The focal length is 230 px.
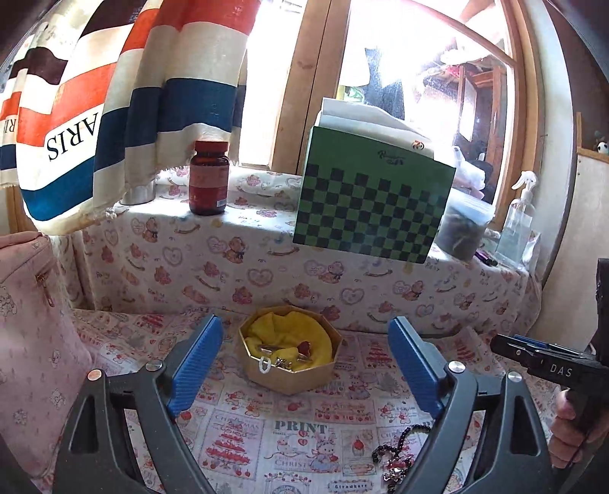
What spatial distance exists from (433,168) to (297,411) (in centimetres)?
30.7

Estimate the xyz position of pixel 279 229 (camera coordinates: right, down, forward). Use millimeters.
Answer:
(-31, -31, 296)

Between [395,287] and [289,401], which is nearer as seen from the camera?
[289,401]

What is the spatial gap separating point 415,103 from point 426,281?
2.495 ft

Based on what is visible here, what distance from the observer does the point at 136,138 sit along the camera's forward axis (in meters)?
0.18

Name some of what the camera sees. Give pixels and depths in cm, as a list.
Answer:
- octagonal box (291, 371): 22.6 cm
- checkered green box (371, 205): 24.6 cm
- brown bottle (208, 179): 27.8 cm

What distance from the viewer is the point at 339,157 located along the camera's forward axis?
222mm

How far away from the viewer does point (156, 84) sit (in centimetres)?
16.2

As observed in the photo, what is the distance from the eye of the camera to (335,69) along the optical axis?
1.096 feet

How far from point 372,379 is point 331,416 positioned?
0.263 ft

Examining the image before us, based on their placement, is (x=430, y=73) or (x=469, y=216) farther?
(x=430, y=73)

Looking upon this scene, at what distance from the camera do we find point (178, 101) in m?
0.19

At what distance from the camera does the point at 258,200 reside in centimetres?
37.4

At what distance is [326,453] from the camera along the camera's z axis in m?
0.16

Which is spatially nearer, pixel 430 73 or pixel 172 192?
pixel 172 192

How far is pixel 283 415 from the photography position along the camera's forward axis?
202 mm

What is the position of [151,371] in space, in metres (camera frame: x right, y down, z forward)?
(-0.054, 0.042, 0.062)

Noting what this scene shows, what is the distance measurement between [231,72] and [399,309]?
41.4 centimetres
